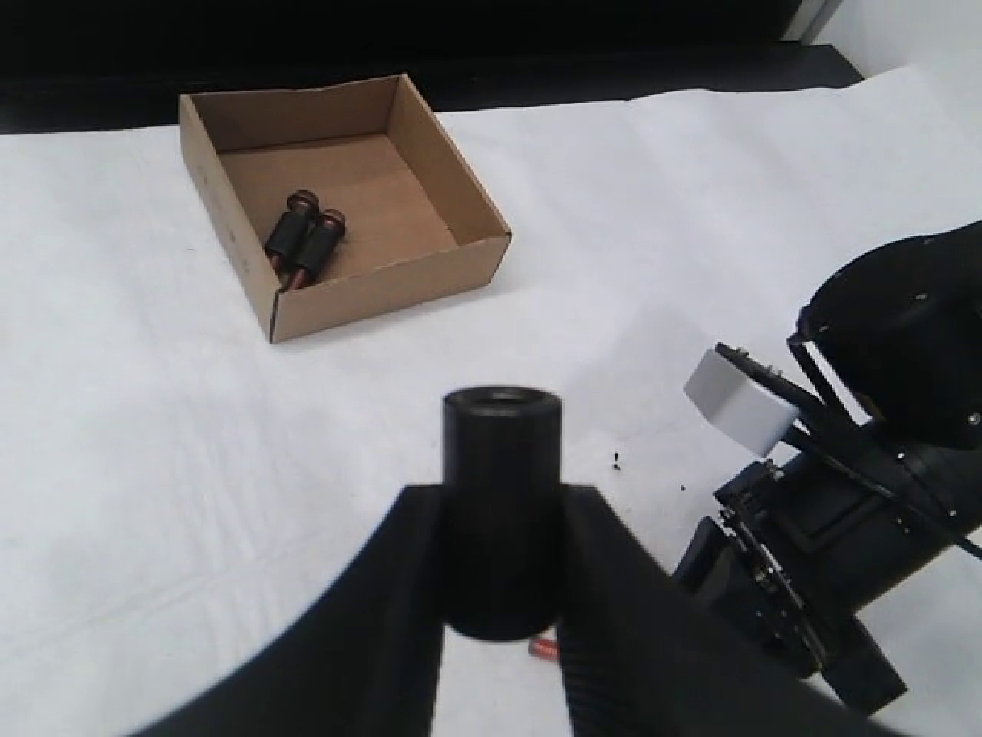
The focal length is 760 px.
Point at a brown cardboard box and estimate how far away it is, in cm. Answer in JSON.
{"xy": [362, 145], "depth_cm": 52.5}
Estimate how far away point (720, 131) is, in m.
0.67
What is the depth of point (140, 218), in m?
0.44
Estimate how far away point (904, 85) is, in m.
0.80
